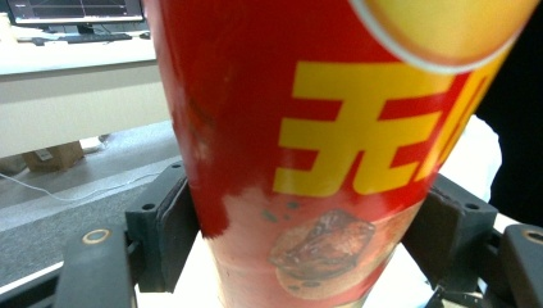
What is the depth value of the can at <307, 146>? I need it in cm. 4.6
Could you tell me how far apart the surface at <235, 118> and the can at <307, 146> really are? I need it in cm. 1.3
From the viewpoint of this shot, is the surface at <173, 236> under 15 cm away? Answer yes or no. Yes.
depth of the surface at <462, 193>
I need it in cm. 7.6
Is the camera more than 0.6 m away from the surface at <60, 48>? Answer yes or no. Yes.
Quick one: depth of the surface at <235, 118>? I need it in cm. 4.6
